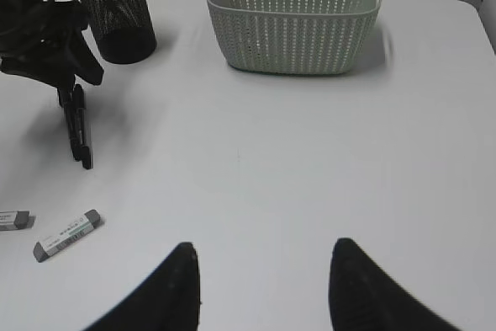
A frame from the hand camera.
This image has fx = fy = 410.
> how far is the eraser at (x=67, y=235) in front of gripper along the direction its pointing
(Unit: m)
0.224 m
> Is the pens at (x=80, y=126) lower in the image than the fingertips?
no
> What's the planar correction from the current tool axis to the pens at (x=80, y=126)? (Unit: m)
0.198 m to the left, then 0.055 m down
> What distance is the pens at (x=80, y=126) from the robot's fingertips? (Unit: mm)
404 mm
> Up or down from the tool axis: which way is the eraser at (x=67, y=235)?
down
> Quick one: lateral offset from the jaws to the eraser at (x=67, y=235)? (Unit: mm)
173 mm to the left
